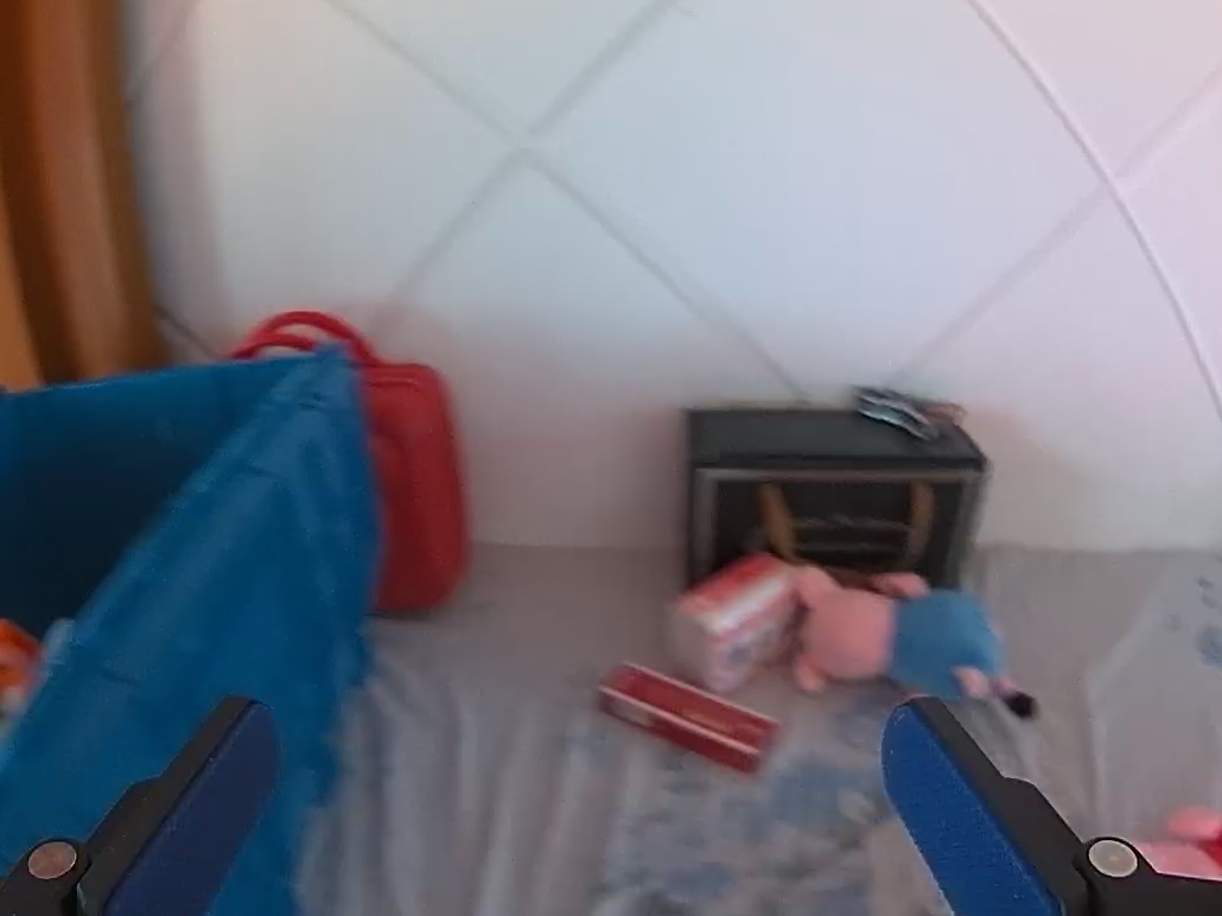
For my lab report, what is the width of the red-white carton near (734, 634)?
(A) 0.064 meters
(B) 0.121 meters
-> B
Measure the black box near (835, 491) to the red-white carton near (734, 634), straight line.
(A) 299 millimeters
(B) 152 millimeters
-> B
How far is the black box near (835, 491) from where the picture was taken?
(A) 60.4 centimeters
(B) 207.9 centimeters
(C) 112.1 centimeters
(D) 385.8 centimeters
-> A
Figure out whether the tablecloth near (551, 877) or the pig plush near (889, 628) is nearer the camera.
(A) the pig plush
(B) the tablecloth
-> B
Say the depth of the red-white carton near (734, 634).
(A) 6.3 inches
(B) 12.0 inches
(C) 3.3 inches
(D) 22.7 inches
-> D
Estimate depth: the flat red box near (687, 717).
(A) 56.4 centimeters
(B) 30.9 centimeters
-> A
